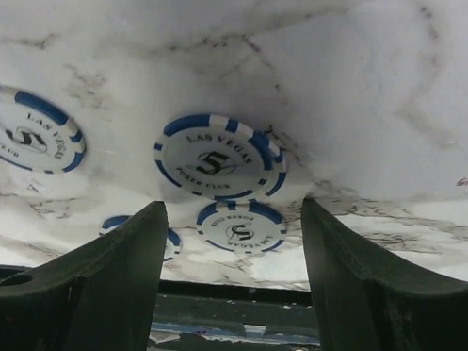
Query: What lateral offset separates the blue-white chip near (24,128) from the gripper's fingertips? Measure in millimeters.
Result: Maybe 73 mm to the left.
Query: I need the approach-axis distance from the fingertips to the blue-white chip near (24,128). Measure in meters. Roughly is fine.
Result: 0.01 m more.
